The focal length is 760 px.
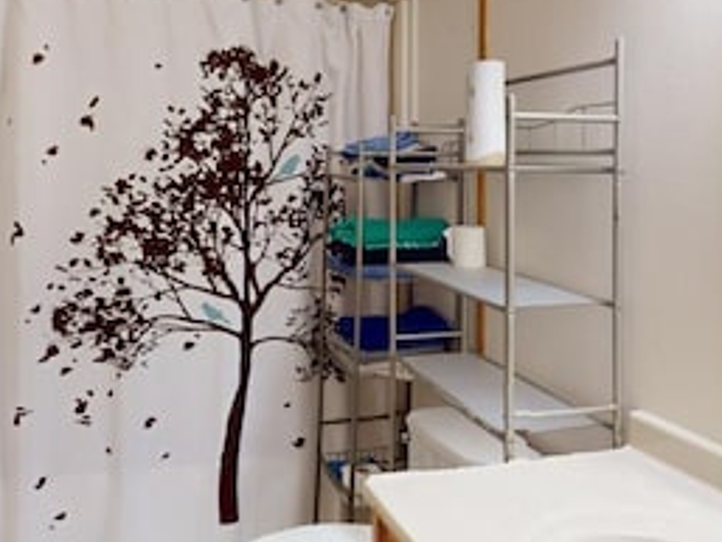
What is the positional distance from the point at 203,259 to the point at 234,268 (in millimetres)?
106

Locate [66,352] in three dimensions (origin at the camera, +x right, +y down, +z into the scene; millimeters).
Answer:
(-935, 258, 2308)

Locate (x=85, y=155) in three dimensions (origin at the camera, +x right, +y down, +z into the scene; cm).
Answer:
(-86, -35, 232)

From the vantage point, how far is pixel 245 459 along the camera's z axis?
2550mm

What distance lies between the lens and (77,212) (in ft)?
7.57

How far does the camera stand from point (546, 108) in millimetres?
1800

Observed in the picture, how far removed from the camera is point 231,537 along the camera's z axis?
252 centimetres

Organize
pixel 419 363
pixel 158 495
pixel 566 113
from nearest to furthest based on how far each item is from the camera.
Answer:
1. pixel 566 113
2. pixel 419 363
3. pixel 158 495

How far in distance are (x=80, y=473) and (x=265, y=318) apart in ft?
2.57

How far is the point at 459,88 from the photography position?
7.49 ft

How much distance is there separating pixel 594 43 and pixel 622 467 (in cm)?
85

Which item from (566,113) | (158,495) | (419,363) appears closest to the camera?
(566,113)

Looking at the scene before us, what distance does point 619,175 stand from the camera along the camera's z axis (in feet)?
5.13

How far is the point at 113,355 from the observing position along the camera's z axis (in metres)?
2.37

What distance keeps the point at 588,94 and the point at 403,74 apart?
1.13m

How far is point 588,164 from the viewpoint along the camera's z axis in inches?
65.1

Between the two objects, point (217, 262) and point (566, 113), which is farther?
point (217, 262)

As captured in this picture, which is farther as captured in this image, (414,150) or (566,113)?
(414,150)

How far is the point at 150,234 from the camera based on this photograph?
2.39 m

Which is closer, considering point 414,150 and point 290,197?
point 414,150

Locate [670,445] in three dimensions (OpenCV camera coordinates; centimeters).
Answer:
(53, 31, 139)

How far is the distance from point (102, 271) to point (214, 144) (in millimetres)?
541

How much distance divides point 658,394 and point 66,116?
182 cm
